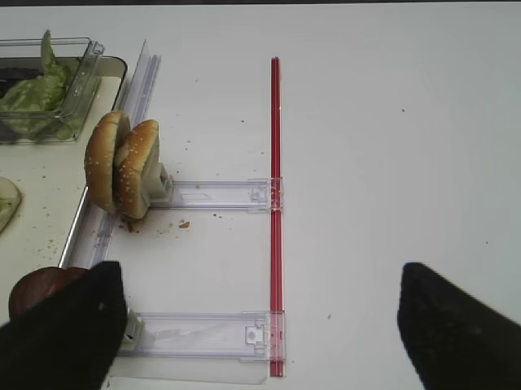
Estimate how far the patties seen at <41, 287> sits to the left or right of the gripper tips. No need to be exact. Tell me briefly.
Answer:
15 cm left.
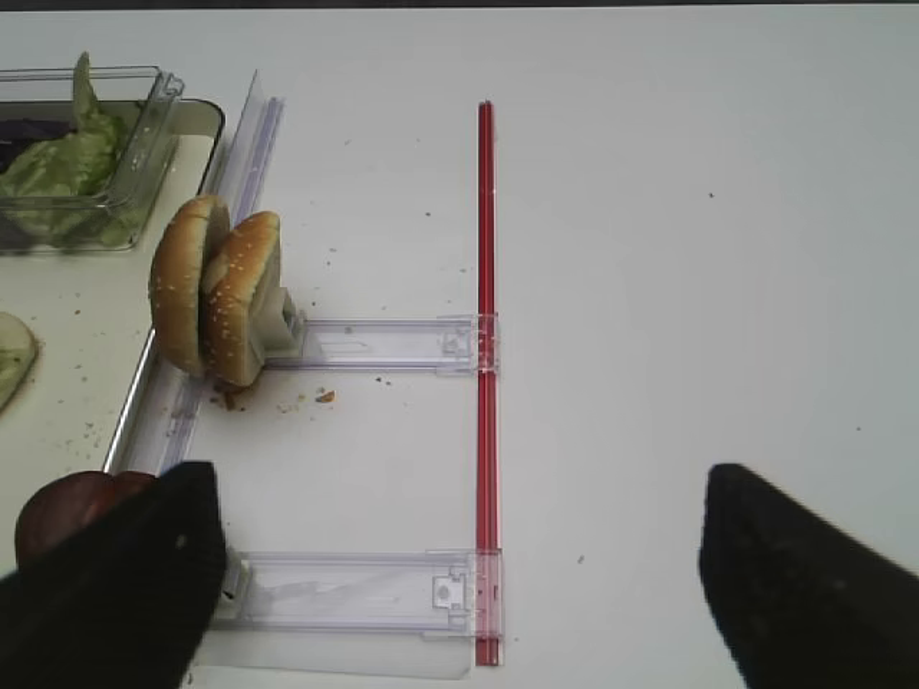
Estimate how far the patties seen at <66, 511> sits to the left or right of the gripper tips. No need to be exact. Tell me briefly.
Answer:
16 cm left.
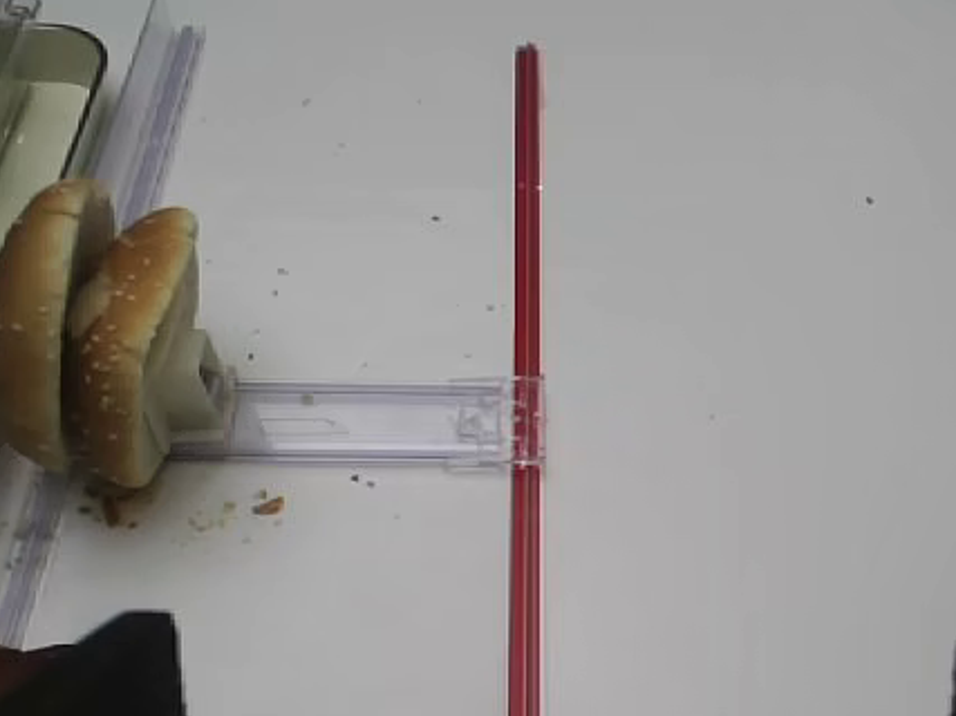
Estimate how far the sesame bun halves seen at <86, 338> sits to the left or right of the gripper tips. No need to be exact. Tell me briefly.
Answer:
14 cm left.
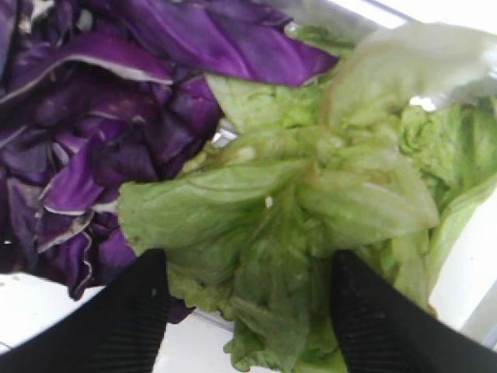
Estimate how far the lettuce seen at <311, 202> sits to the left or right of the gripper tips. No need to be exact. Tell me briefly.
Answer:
2 cm right.
